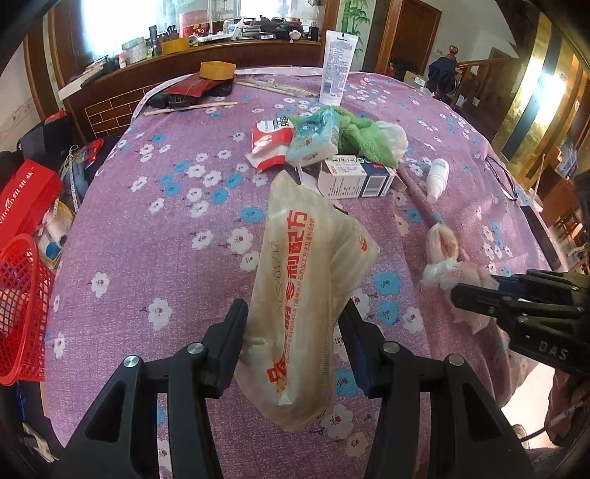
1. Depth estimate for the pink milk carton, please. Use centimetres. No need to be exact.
no pink milk carton visible
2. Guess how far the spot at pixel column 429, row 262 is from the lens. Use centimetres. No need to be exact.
17 centimeters
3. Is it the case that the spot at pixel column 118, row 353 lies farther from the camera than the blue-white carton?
no
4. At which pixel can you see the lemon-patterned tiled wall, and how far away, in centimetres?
can't see any lemon-patterned tiled wall
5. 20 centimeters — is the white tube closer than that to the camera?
no
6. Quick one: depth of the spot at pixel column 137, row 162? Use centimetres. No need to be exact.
25 centimeters
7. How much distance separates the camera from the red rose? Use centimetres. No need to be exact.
red rose not found
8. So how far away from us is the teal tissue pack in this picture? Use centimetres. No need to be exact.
20 centimeters
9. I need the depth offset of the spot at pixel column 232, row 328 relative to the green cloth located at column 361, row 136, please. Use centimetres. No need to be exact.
-13 centimeters
